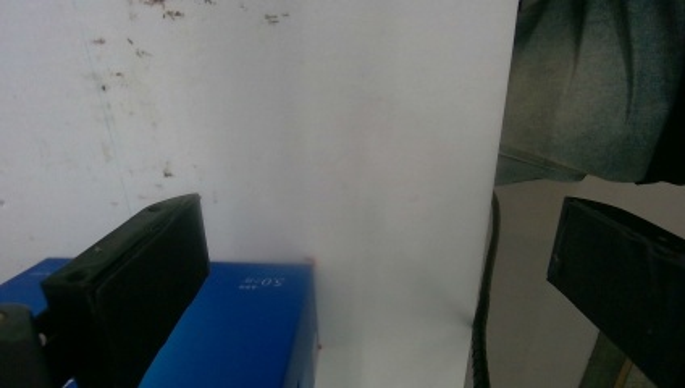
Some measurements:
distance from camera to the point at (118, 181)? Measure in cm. Approximately 28.4 cm
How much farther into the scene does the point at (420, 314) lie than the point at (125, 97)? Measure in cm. Approximately 5.6 cm
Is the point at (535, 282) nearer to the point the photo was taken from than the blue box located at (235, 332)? No
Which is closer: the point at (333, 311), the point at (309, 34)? The point at (309, 34)
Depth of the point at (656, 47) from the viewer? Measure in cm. Approximately 31.7 cm
